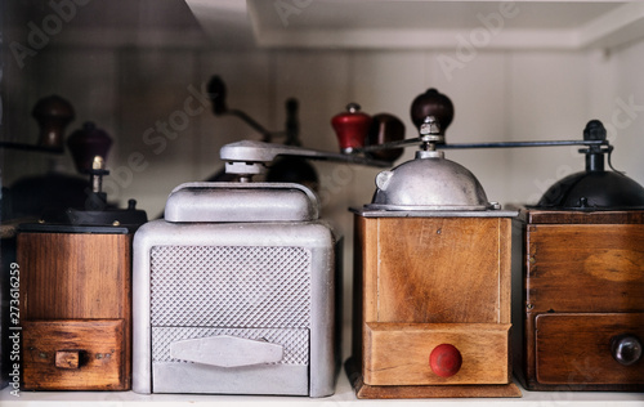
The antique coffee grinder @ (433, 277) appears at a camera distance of 54.3 centimetres.
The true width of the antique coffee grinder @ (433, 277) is 10.3 centimetres.
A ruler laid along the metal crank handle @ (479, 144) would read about 19.1 centimetres.
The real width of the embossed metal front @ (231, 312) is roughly 10.6 centimetres.
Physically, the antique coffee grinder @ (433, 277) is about 20.4 centimetres in length.
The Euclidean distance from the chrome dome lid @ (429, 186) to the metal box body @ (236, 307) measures 15.3 centimetres.
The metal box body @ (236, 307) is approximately 13.7 centimetres in width.
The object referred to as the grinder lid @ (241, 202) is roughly 10.2 centimetres long.
